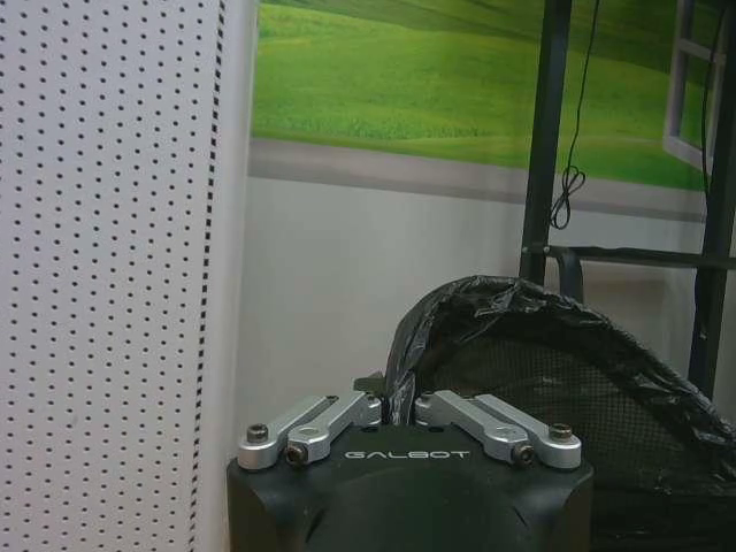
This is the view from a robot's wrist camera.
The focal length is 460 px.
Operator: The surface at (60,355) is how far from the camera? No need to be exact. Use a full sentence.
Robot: From the viewpoint of this photo, the surface at (60,355) is 0.45 m away.
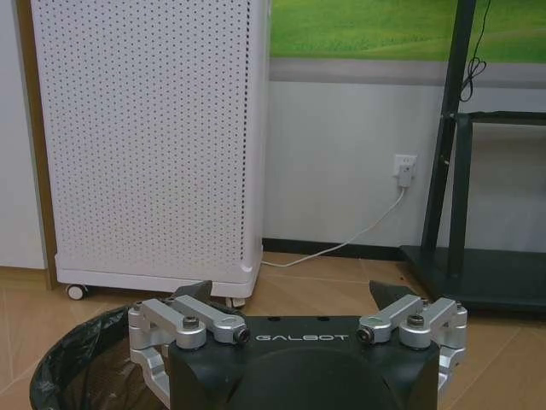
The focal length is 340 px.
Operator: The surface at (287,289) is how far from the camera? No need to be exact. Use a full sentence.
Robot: From the viewpoint of this photo, the surface at (287,289) is 1.10 m away.
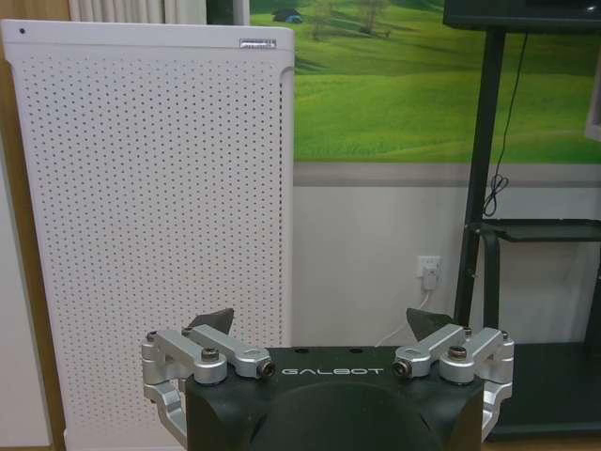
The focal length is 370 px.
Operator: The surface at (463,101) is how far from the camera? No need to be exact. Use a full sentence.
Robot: From the viewpoint of this photo, the surface at (463,101) is 1.24 m away.
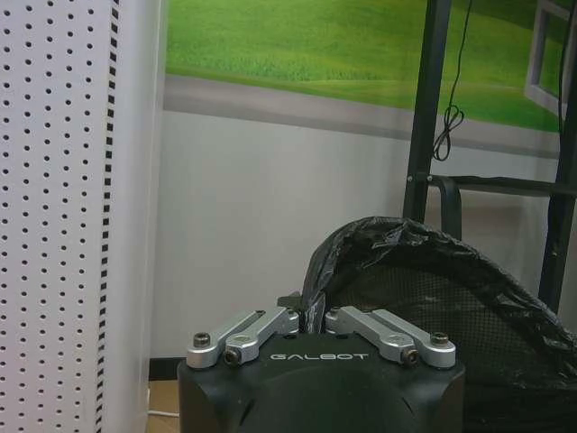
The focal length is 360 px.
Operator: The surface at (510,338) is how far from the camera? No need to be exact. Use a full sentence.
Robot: From the viewpoint of this photo, the surface at (510,338) is 0.28 m away.
